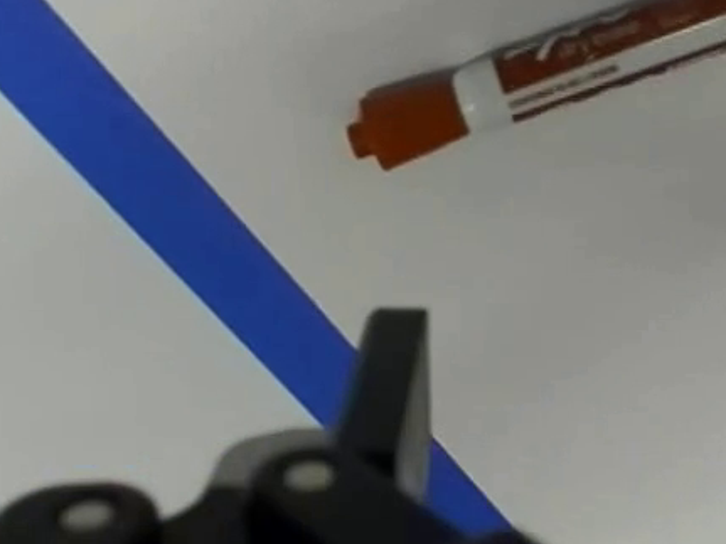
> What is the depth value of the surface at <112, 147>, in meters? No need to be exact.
0.31
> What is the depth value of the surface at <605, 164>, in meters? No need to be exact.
0.32
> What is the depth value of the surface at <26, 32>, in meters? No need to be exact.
0.29
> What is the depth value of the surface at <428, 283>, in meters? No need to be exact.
0.34
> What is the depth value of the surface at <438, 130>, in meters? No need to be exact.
0.29
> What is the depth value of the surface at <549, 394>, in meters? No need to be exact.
0.37
